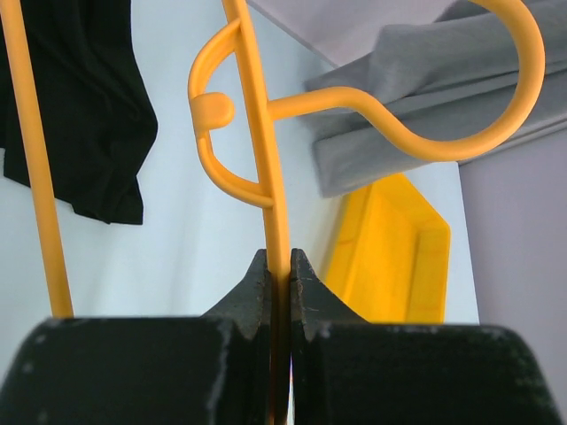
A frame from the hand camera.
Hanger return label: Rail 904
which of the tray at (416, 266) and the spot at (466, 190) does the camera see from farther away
spot at (466, 190)

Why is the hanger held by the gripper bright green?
It isn't green; it's orange.

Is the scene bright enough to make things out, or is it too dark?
It's bright enough to see clearly.

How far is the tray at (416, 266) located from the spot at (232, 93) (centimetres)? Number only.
47.8

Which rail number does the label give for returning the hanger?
Rail 904

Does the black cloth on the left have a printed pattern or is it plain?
The black cloth looks plain, with no printed pattern.

